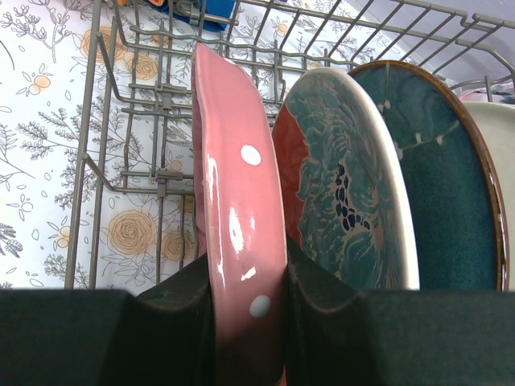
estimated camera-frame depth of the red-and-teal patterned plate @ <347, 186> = 6.5 in
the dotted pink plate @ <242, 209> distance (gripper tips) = 2.4 in
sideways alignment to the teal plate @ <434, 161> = 3.3 in right
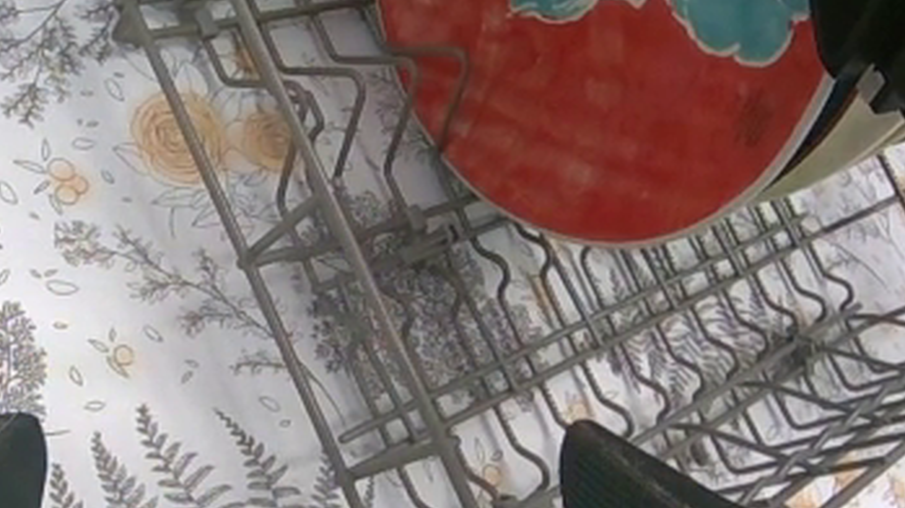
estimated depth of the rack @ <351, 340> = 16.0 in
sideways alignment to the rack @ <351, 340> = 0.8 in right
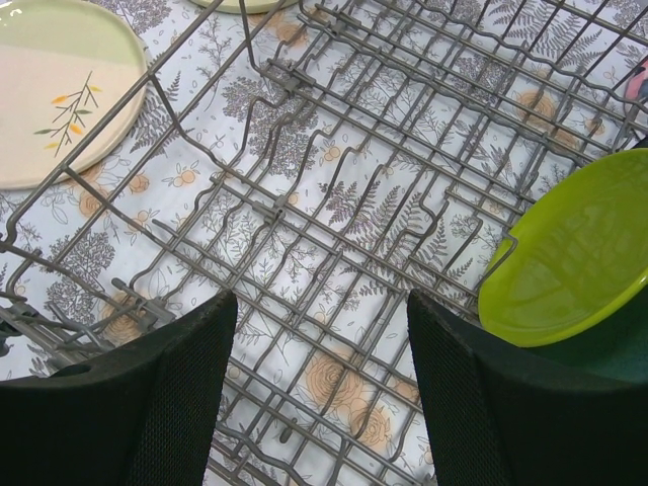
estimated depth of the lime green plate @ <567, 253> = 10.7 in
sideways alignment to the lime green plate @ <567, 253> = 6.6 in right
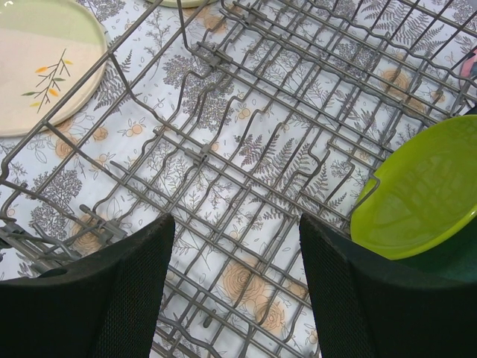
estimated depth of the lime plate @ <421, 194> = 10.7 in
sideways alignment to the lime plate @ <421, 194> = 6.8 in right
